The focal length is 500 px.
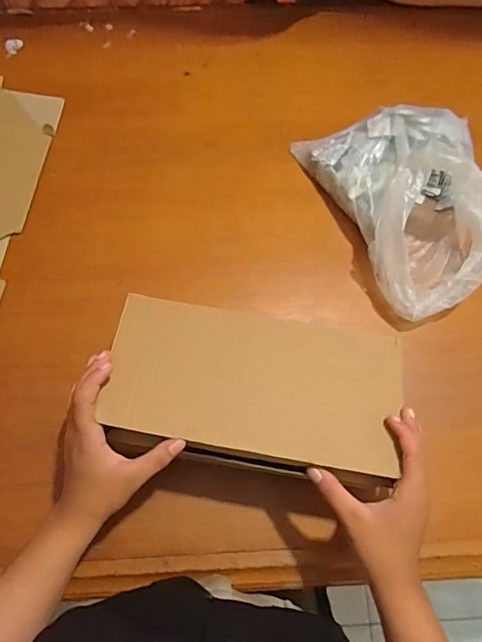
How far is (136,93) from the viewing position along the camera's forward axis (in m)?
0.692

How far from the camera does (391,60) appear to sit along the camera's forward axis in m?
0.744

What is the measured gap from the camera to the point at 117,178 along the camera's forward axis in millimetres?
642

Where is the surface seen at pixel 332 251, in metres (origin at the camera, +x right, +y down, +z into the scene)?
(0.111, -0.084, 0.627)

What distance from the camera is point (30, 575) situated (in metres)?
0.368

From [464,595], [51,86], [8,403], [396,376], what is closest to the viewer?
[396,376]

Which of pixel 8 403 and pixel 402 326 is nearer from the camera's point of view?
pixel 8 403

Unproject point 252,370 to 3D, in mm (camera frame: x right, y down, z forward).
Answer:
(10, 47, 461)

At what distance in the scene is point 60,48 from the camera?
71.6 centimetres

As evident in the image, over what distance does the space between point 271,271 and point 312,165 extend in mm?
150

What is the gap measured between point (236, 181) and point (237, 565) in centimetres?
46.0

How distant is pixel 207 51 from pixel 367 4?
26.4cm

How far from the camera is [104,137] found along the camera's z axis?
26.04 inches

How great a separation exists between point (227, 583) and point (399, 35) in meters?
0.772

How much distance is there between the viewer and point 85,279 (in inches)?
23.23

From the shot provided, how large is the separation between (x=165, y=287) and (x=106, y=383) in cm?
20.0

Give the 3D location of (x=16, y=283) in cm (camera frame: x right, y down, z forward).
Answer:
(-27.1, -4.5, 58.5)

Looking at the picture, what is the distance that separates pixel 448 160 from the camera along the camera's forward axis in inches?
21.65

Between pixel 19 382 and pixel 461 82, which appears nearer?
pixel 19 382

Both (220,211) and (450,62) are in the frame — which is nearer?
(220,211)

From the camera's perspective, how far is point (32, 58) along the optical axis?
2.328 ft

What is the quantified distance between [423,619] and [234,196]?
1.640 ft

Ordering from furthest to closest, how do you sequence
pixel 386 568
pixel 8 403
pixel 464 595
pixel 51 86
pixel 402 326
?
1. pixel 464 595
2. pixel 51 86
3. pixel 402 326
4. pixel 8 403
5. pixel 386 568
